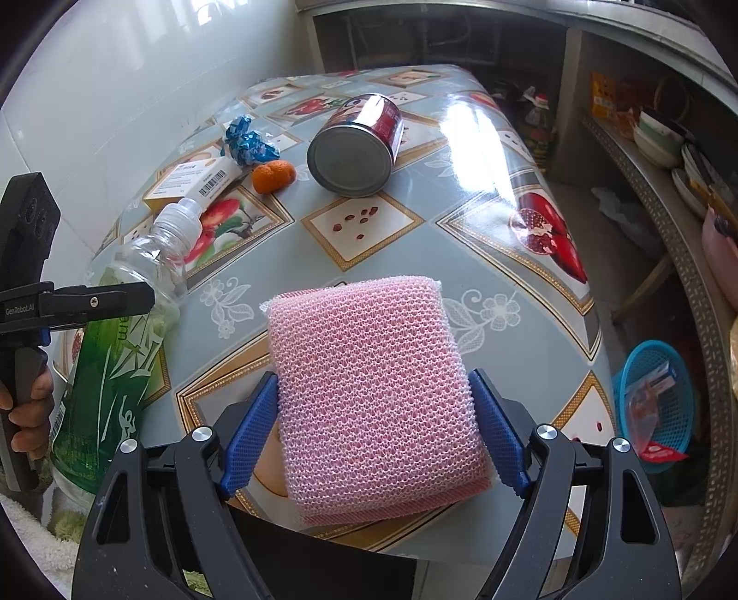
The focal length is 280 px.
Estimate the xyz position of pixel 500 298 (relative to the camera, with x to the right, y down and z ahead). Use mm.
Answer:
(68, -3, 147)

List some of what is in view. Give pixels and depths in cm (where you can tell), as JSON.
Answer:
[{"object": "table", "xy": [484, 194], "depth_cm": 19.6}, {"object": "red can", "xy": [355, 143], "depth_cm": 17.4}, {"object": "pink mesh sponge", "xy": [373, 392]}, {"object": "white tiled wall", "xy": [92, 92]}, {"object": "blue basket", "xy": [655, 401]}]

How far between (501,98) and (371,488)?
1.256 metres

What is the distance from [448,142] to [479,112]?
109 mm

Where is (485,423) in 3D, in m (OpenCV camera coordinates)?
(0.038, 0.042, 0.088)

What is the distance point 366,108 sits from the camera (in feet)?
0.591

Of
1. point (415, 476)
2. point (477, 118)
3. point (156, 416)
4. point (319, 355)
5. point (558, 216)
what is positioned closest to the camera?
point (415, 476)

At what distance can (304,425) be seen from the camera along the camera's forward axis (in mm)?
98

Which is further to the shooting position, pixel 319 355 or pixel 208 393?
pixel 208 393

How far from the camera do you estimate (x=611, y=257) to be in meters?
0.688

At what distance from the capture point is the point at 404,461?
0.088m

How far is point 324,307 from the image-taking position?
0.123 m

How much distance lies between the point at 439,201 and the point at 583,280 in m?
0.119

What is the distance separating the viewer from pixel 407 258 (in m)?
0.175

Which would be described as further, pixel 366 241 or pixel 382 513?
pixel 366 241

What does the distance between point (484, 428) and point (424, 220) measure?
0.143 m

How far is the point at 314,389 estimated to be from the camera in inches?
4.10

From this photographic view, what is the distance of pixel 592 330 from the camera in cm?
13.3
